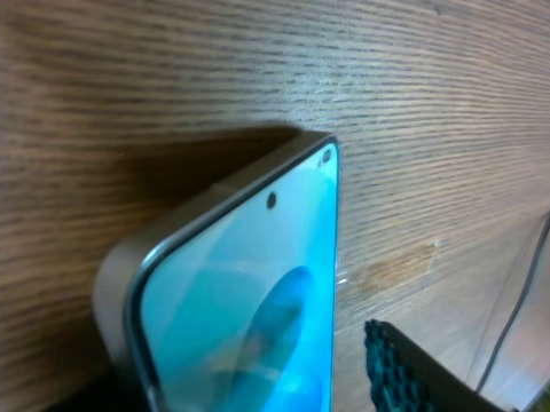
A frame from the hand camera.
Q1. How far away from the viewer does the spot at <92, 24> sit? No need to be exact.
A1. 63 mm.

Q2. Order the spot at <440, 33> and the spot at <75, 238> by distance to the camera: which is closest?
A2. The spot at <75, 238>.

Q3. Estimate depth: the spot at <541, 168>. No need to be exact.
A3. 219 mm.

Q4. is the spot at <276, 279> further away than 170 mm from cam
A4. No.

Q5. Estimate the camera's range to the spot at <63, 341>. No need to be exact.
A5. 79 mm.

